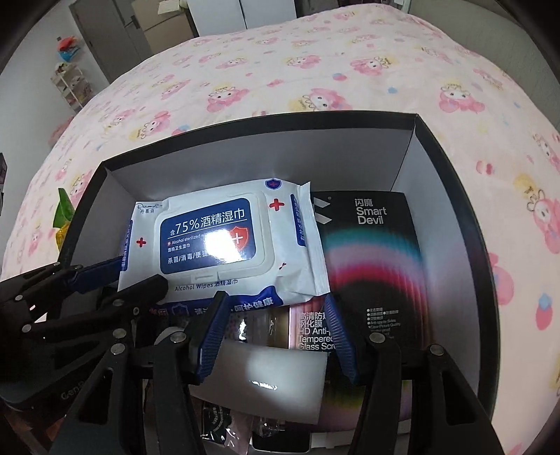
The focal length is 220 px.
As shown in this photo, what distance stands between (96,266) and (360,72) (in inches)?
18.66

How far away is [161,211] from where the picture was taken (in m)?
0.158

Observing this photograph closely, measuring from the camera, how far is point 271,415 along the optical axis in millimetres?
85

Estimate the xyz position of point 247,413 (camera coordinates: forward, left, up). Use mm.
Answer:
(89, 16, -96)

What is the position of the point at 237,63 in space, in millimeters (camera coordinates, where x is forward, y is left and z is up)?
(409, 101, 447)

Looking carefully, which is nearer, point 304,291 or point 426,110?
point 304,291

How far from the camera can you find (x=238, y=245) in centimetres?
13.6

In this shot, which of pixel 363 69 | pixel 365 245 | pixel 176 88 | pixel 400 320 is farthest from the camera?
pixel 176 88

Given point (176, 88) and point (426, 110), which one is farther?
point (176, 88)

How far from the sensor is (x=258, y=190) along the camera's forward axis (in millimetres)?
151

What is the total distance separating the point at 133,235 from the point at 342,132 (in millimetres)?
180

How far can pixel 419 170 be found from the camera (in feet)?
0.440

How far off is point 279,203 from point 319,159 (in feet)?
0.178

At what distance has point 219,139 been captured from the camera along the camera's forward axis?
0.482 feet

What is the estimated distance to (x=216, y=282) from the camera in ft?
0.430

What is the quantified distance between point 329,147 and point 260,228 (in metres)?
0.082

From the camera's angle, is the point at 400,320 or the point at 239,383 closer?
the point at 239,383

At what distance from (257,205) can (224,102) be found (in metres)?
0.297

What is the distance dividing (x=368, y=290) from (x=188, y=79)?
1.959ft

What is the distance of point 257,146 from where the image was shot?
6.04 inches

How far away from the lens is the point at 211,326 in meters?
0.085

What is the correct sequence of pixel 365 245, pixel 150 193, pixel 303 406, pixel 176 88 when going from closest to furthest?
pixel 303 406 → pixel 365 245 → pixel 150 193 → pixel 176 88

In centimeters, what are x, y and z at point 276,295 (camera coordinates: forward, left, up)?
(12.6, 0.0, -3.4)
